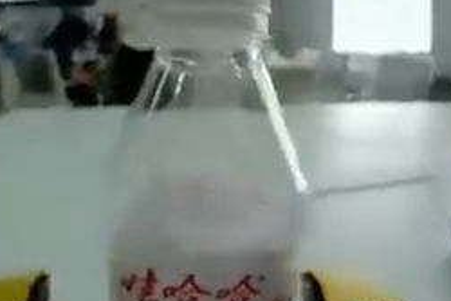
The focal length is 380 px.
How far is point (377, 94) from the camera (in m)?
2.399
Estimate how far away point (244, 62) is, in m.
0.089
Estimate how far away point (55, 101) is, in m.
2.391
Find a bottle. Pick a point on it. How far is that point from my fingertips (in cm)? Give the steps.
Where the fingertips would meet: at (165, 261), depth ≈ 12.4 cm
Bottle: at (211, 182), depth ≈ 8.4 cm
Ahead = object depth - fingertip depth = 8.4 - 12.4 = -4.0 cm
Right of the fingertips ≈ 1.1 cm
Down from the fingertips ≈ -3.5 cm
Straight-line distance = sqrt(ahead^2 + right^2 + down^2) = sqrt((-4.0)^2 + 1.1^2 + (-3.5)^2) = 5.4 cm
